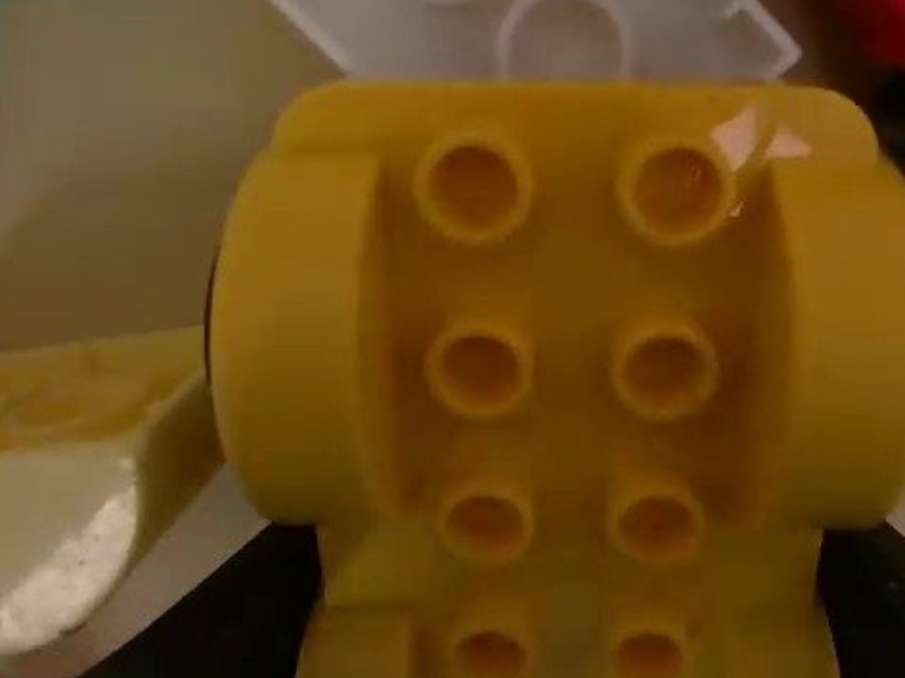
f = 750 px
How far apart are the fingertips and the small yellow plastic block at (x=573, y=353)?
Something like 38 mm.
